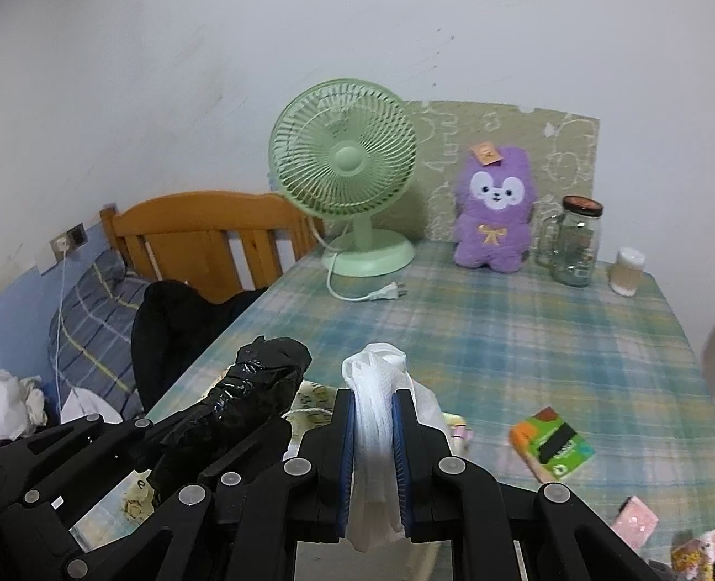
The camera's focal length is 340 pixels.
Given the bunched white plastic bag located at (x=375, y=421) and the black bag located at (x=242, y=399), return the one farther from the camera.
The black bag
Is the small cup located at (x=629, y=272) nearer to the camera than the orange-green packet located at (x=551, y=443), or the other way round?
The orange-green packet
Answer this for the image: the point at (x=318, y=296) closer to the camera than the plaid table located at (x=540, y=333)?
No
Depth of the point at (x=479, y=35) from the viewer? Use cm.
43.6 centimetres
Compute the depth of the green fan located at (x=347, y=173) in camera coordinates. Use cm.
44.7 centimetres
